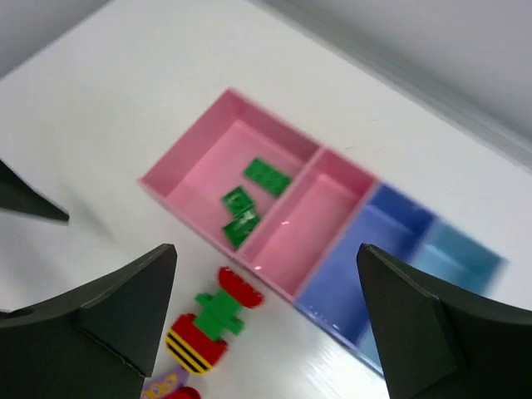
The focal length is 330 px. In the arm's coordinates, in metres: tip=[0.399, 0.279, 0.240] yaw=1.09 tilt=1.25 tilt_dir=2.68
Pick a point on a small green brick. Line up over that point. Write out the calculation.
Small green brick: pixel (237, 201)
Where the gripper would land: (281, 304)
Offset right in the picture ≈ -0.054 m
Offset up in the picture ≈ 0.124 m
Picture right, in the arm's axes = (cos(yaw), sin(yaw)) = (cos(1.09), sin(1.09)) = (0.462, 0.887)
Picture up, in the arm's axes = (-sin(yaw), cos(yaw)) = (-0.887, 0.462)
Move = offset right * picture right + offset up * picture up = -0.054 * (0.462, 0.887) + 0.124 * (-0.887, 0.462) = (-0.135, 0.009) m
Target = tip + move = (0.399, 0.279) + (-0.135, 0.009) = (0.264, 0.288) m
Length of the move = sqrt((-0.135)^2 + 0.009^2) = 0.135 m
Lined up before the move (within 0.02 m)? 0.135 >= 0.02, so no
